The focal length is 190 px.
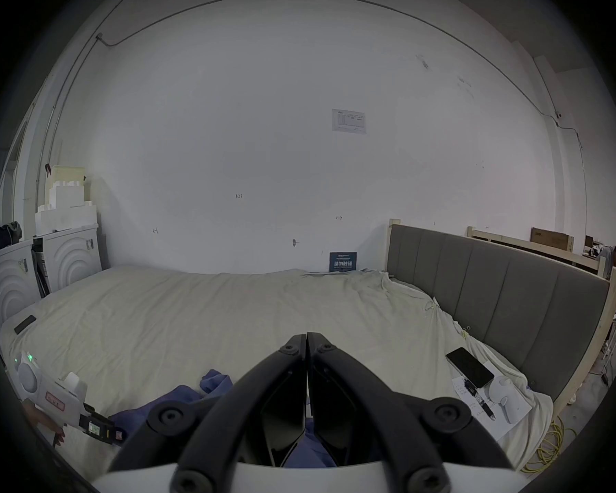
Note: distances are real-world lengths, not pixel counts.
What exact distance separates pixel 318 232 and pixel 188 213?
2.802 feet

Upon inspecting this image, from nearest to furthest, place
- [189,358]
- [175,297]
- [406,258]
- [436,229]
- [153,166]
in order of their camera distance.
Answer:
1. [189,358]
2. [175,297]
3. [406,258]
4. [153,166]
5. [436,229]

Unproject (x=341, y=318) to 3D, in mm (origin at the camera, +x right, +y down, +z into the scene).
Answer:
(115, 249, 640)

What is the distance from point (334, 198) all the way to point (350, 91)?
78.3cm

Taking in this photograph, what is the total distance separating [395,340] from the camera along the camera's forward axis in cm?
49.7

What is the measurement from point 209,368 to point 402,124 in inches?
65.07

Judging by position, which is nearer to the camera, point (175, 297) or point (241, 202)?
point (175, 297)

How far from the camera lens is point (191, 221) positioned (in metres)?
1.116

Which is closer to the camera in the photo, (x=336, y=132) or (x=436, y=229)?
(x=336, y=132)

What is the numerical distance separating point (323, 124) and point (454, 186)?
3.650 feet

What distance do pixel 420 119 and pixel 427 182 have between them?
0.496 meters

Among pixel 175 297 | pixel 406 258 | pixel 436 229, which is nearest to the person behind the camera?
pixel 175 297

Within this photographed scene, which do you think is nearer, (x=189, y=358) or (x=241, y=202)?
(x=189, y=358)

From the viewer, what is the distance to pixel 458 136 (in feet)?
3.729

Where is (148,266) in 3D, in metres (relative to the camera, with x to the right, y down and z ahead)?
(-1.188, 0.141, 1.132)

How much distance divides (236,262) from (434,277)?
3.576 feet

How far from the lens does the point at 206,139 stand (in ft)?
3.383

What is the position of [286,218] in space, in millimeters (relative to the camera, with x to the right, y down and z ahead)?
(-132, -168, 1168)

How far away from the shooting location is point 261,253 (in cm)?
118.9

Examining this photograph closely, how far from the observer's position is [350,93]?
104.3cm

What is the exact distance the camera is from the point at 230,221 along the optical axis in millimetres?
1141

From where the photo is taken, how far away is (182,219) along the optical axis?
3.637ft

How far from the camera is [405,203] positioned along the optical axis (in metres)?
1.211
